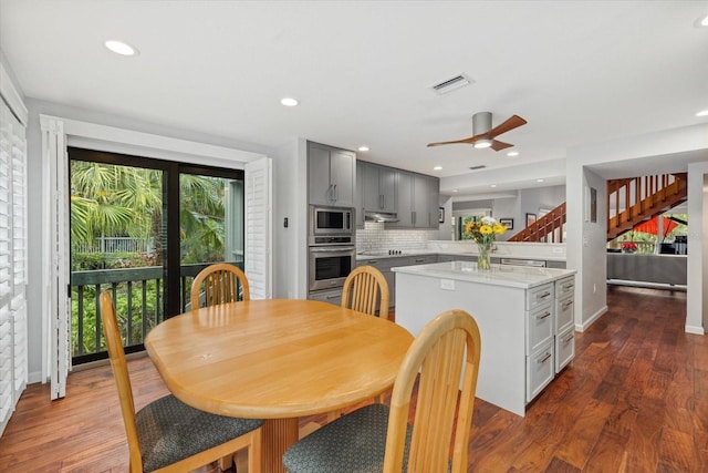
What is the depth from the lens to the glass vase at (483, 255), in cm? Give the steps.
Edges: (484, 243), (484, 270)
Actual span across the view ≈ 24.2 cm
Apparent span = 270 - 243 = 27 px
Focal length ≈ 330 px
Depth = focal length · actual span / apparent span = 330 · 24.2 / 27 = 295.8 cm
